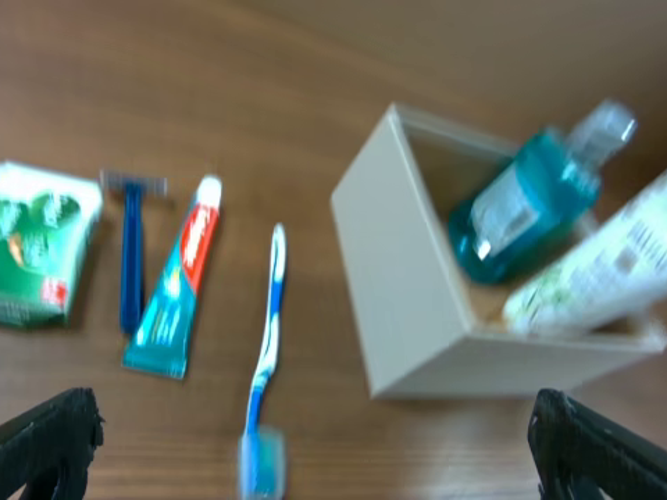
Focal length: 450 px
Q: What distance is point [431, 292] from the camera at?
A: 0.267 m
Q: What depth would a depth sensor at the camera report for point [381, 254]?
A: 0.320 m
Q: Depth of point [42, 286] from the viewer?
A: 0.225 m
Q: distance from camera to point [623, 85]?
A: 0.742 m
